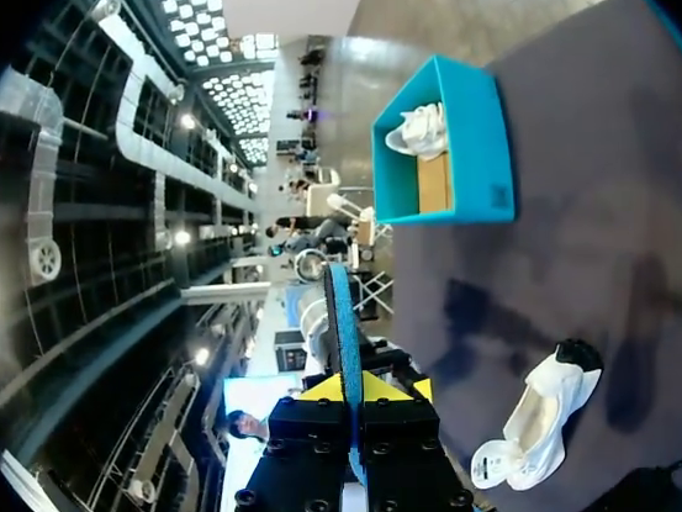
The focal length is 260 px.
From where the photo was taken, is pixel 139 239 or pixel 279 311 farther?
pixel 279 311

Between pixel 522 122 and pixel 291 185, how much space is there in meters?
7.364

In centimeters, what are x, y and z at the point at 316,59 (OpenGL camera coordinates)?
(-82.8, 595.6, -618.9)

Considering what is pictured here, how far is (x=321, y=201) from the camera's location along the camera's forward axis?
281.8 cm

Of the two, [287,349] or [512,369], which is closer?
[512,369]

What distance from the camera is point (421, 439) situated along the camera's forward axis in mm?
66

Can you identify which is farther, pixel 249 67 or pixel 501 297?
pixel 249 67

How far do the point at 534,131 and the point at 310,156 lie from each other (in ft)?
24.234

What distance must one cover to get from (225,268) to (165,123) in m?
4.519

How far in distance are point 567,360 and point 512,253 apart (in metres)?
0.230

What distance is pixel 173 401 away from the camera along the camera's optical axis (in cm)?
426.7

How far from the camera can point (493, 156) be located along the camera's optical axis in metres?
0.360

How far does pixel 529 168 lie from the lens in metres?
0.332

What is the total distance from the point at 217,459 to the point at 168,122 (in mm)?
8543

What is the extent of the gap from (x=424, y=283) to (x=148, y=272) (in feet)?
19.939

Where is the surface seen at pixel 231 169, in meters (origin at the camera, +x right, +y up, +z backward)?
(-3.519, 2.808, -7.498)

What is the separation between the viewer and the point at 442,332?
25.17 inches

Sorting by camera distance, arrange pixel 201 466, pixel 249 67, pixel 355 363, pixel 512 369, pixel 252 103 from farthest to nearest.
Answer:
1. pixel 252 103
2. pixel 249 67
3. pixel 201 466
4. pixel 512 369
5. pixel 355 363

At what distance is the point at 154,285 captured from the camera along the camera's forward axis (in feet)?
16.184

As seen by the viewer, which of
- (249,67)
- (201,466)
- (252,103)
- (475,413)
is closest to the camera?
(475,413)

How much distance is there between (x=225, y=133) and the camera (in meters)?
7.198

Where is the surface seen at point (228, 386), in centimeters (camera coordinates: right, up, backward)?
(-95.1, -105.9, -181.3)

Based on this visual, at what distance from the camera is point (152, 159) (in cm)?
417.0
